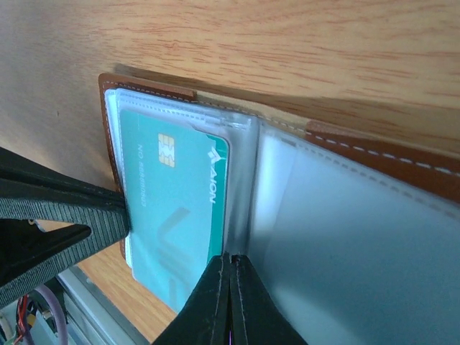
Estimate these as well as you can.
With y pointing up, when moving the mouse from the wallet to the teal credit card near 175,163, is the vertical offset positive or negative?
Positive.
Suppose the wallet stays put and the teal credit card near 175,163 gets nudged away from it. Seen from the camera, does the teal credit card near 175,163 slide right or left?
Left.
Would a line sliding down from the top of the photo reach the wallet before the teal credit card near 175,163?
No.
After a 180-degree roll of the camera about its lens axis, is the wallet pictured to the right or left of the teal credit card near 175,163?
Left.
